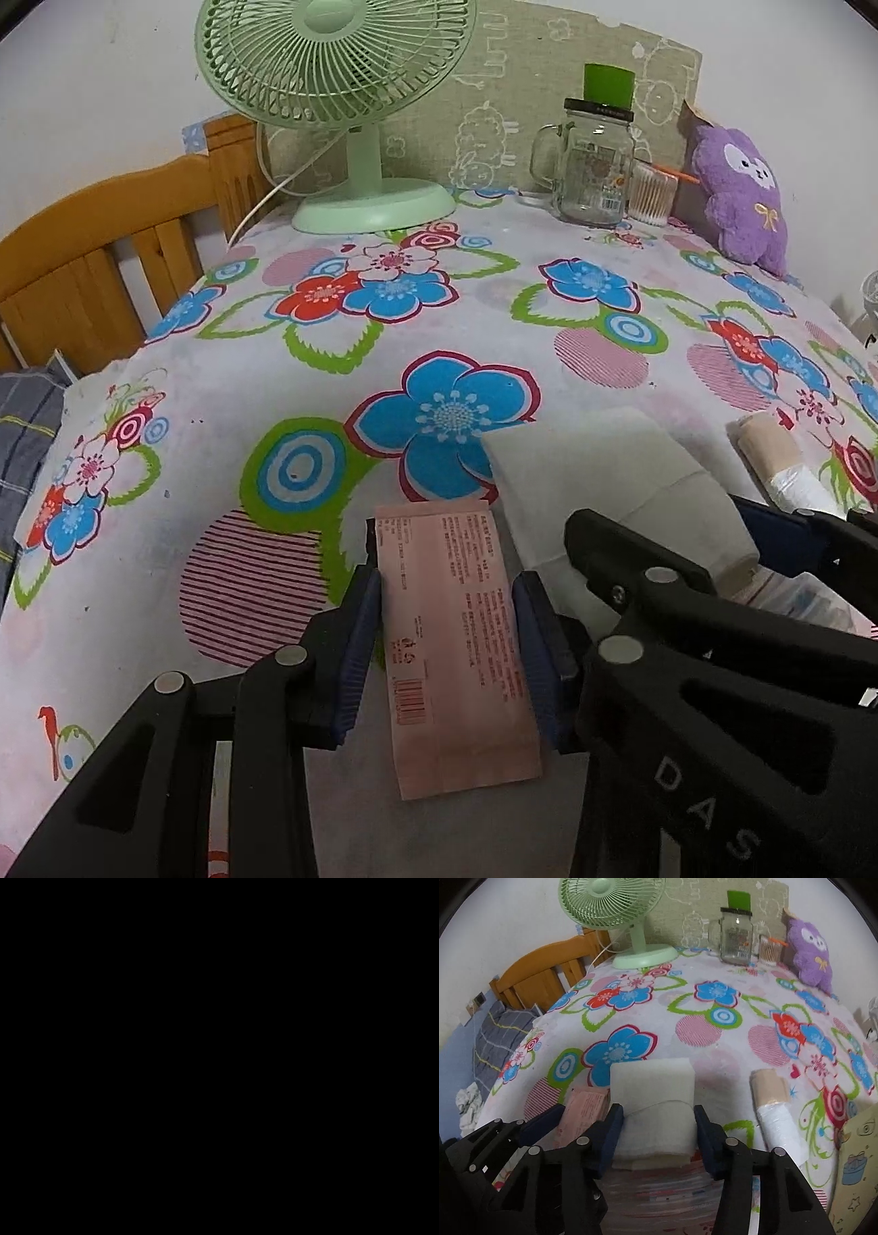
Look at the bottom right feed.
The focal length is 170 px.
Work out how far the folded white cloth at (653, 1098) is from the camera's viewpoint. About 4.6 inches
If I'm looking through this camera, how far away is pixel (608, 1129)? About 3.4 inches
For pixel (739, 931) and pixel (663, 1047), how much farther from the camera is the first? About 2.5 inches
